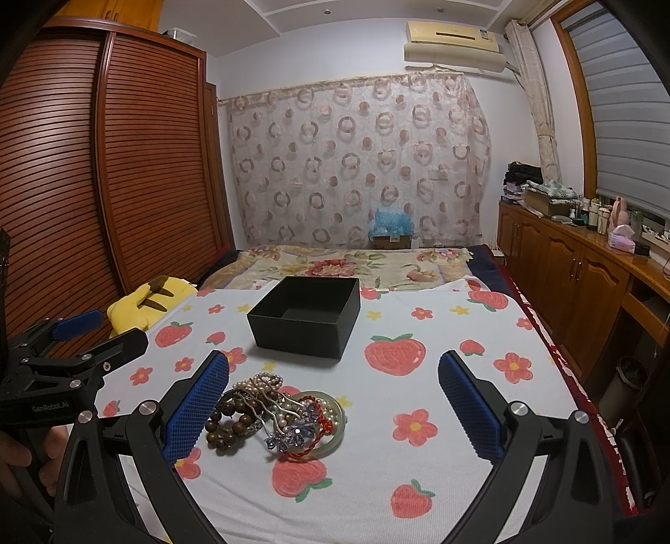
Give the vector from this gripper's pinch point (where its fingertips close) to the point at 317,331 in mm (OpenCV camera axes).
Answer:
(-21, 23, 181)

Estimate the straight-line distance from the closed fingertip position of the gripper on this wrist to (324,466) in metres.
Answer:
0.143

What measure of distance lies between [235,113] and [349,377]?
2557mm

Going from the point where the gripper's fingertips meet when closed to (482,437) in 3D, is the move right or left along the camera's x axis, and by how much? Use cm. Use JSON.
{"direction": "right", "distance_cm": 4.7}

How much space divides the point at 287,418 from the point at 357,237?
84.15 inches

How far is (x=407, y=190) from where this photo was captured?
2.031 meters

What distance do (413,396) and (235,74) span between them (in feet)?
9.246

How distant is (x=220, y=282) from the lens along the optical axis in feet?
3.798

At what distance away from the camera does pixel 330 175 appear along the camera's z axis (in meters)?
2.085

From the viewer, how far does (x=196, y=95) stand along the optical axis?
3.340ft

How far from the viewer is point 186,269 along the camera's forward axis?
1152 millimetres

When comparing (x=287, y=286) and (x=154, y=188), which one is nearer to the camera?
(x=287, y=286)

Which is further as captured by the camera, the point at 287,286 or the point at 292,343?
the point at 287,286

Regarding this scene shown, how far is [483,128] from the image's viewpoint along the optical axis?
161.4cm

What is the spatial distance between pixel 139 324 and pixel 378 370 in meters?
0.667

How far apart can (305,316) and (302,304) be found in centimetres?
2.7

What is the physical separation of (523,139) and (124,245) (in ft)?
9.276

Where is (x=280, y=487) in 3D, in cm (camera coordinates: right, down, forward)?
(-4.6, 18.0, 16.9)

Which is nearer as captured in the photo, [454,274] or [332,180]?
[454,274]

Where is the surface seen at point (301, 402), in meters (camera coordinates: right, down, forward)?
(-0.033, 0.122, 0.241)

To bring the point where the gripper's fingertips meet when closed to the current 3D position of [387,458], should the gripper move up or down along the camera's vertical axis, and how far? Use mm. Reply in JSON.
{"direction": "down", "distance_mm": 122}

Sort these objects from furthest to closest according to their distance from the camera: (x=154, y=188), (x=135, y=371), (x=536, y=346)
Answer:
(x=154, y=188) > (x=135, y=371) > (x=536, y=346)

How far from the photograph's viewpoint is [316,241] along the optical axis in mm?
2355

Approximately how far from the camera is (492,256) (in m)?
1.242

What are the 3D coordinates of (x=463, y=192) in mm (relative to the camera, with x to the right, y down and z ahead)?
(1091, -757, 1886)

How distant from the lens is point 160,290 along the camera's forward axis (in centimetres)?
72.5

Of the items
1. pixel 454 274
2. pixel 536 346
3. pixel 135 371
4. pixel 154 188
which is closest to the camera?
pixel 536 346
